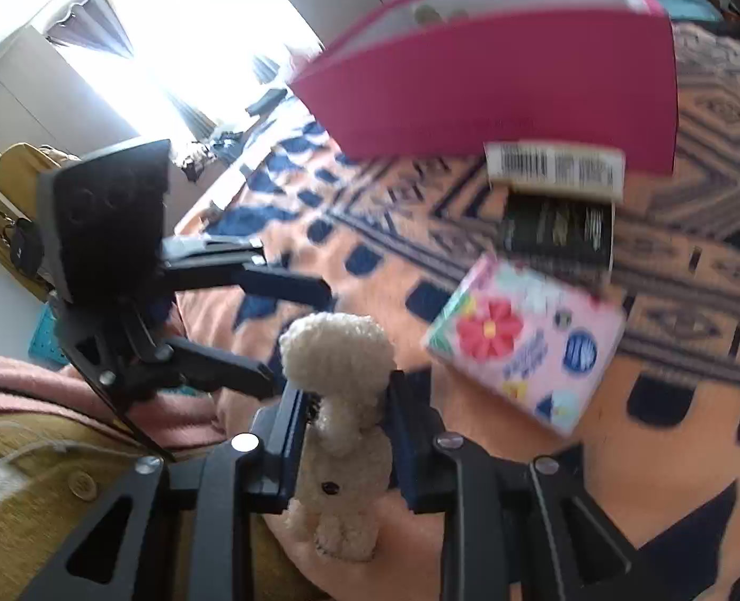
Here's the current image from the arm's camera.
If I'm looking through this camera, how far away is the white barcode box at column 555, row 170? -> 12.3 cm.
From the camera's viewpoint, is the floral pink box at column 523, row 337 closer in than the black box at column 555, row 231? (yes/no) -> Yes.
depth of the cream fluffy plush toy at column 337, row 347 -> 9.7 cm.
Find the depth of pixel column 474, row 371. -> 11.3 cm.
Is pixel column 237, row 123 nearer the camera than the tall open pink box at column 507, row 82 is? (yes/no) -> No.
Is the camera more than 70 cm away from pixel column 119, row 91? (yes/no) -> Yes.
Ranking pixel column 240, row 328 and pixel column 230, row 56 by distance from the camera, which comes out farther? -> Pixel column 230, row 56.
